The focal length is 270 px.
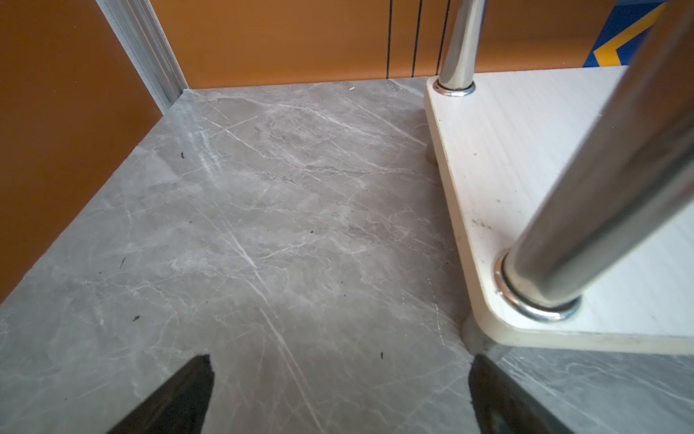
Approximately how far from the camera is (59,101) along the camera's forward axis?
27.7cm

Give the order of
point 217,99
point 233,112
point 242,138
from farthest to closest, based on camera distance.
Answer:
point 217,99, point 233,112, point 242,138

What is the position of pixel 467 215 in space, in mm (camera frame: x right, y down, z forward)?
(58, -1, 132)

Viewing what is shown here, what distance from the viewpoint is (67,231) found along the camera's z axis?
0.233 metres

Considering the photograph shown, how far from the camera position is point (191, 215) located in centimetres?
23.5

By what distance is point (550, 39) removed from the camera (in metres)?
0.371

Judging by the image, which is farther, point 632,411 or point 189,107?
point 189,107

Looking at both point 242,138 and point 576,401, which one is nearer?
point 576,401

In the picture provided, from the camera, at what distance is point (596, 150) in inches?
2.59

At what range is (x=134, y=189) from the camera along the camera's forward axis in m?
0.262

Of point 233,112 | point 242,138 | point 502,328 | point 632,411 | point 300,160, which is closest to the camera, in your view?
point 502,328

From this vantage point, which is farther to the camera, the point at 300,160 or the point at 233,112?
the point at 233,112

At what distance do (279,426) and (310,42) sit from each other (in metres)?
0.414

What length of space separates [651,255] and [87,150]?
47.6 centimetres

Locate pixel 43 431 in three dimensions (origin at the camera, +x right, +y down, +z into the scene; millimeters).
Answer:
(-166, 110, 141)

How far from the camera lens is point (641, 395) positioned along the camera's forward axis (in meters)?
0.139

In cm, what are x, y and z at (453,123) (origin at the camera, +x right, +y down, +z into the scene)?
(7.2, -5.9, 18.3)

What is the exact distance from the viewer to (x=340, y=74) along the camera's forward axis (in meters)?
0.411

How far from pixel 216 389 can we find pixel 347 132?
0.246 m

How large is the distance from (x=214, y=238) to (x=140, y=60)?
0.327 metres

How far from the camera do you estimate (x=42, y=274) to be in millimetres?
205

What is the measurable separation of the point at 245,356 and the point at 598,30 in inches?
21.33

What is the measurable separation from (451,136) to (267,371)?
0.572 feet
